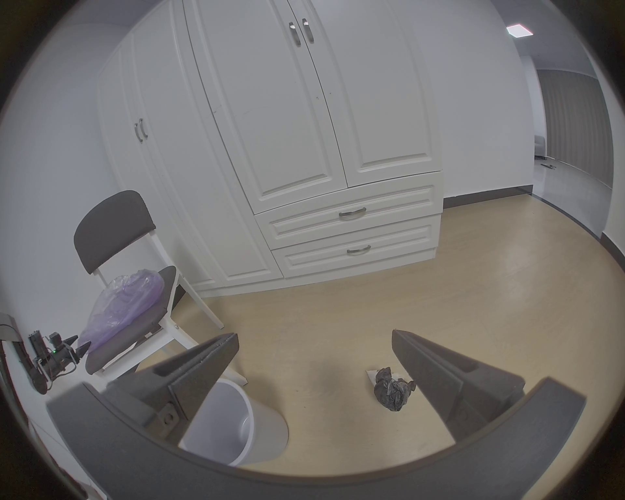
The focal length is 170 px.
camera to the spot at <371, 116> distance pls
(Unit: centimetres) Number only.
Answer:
46.2
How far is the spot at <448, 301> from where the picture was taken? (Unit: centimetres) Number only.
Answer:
55.3
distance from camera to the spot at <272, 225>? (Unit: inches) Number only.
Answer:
27.7
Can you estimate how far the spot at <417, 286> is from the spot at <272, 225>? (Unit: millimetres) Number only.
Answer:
692
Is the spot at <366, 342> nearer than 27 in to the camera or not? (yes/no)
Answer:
yes
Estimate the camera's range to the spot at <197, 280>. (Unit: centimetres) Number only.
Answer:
94.9
